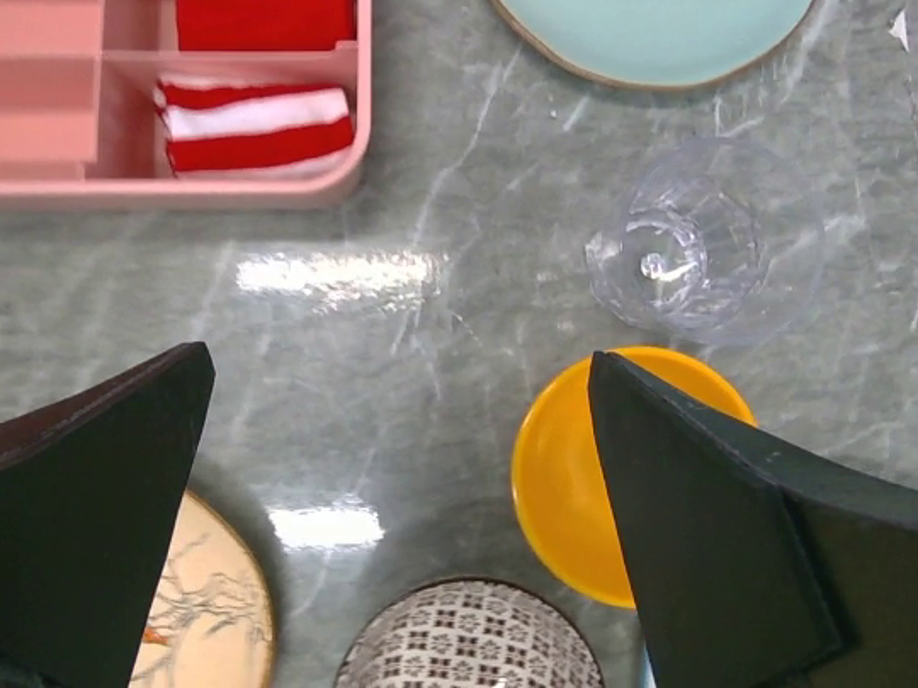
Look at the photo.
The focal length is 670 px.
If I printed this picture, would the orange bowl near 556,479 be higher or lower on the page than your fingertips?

lower

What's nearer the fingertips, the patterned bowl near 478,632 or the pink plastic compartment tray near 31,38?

patterned bowl

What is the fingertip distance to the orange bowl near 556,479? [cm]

18.5

